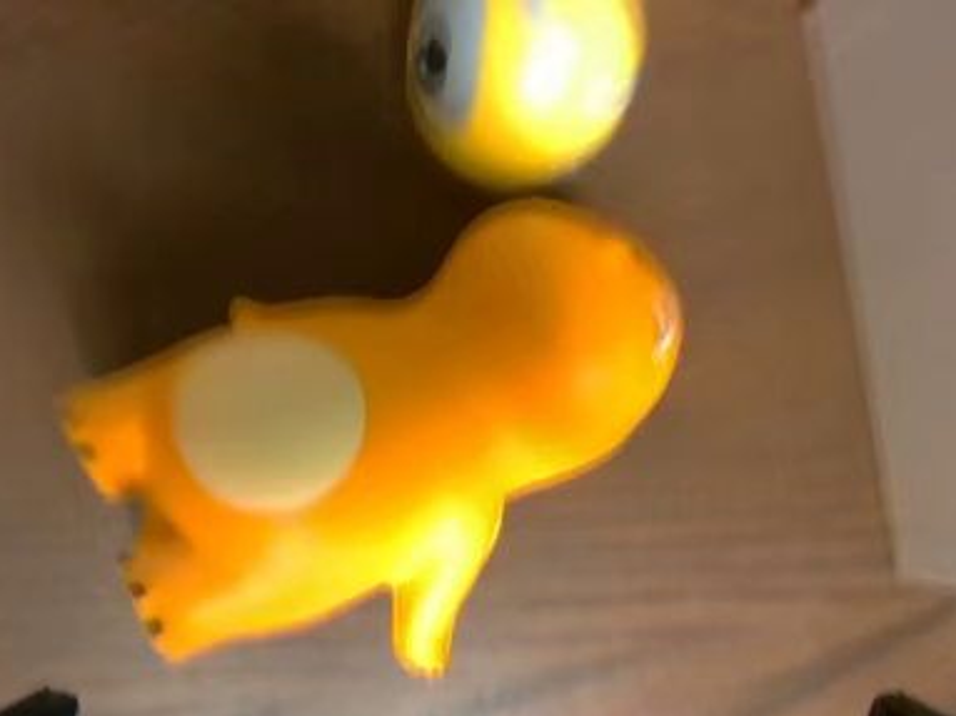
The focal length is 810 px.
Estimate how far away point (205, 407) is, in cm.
15.9
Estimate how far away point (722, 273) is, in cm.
24.7
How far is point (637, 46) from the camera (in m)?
0.19
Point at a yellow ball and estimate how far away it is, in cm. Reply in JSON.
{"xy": [520, 63], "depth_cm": 17.7}
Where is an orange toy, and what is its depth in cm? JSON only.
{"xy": [320, 445], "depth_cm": 15.9}
